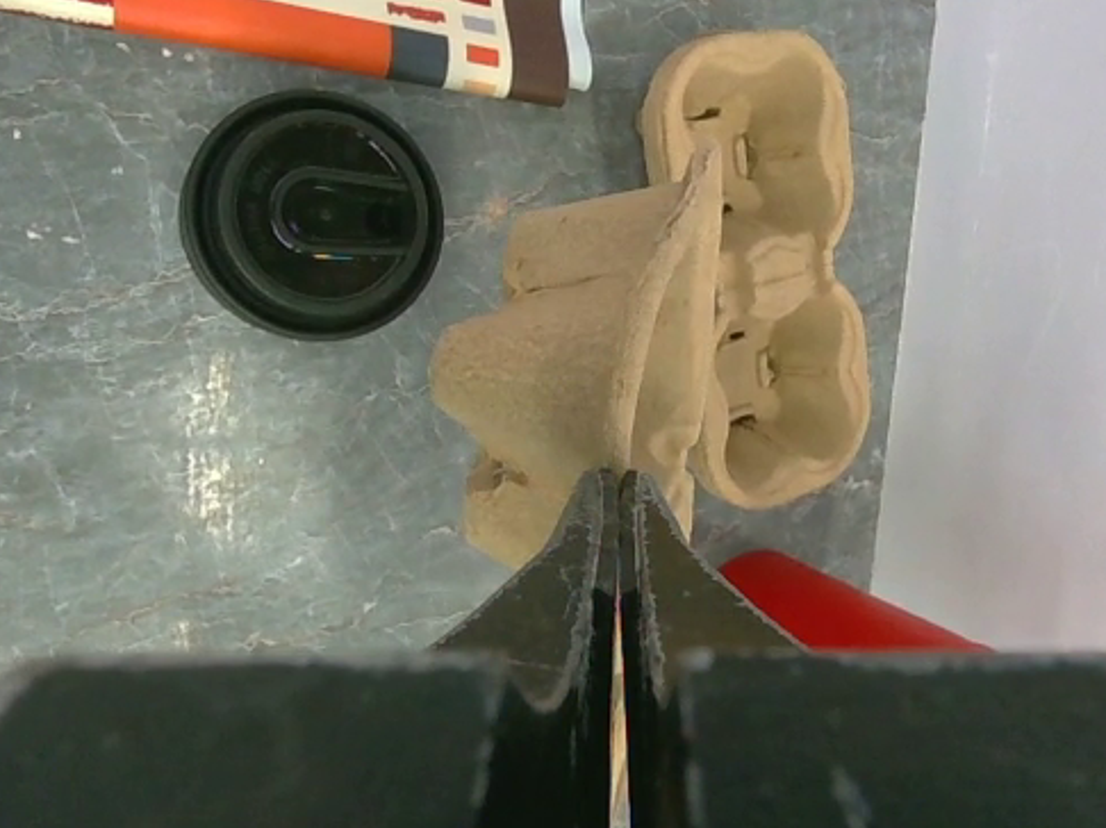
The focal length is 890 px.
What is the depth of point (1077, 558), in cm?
49.4
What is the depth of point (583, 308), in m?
0.177
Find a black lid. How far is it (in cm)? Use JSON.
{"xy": [308, 201], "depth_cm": 30.4}
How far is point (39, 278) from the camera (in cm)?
30.0
